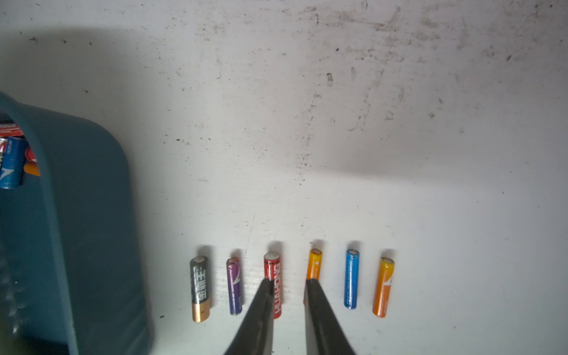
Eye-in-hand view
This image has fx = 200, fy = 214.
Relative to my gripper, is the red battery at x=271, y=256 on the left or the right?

left

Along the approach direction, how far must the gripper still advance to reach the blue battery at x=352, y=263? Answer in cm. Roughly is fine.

about 5 centimeters

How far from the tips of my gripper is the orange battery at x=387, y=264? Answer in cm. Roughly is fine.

about 10 centimeters

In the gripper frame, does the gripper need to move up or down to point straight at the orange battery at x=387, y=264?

down

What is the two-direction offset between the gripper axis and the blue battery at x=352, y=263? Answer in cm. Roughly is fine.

5 centimeters right, 4 centimeters down

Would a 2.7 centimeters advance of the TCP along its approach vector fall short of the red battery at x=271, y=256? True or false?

true

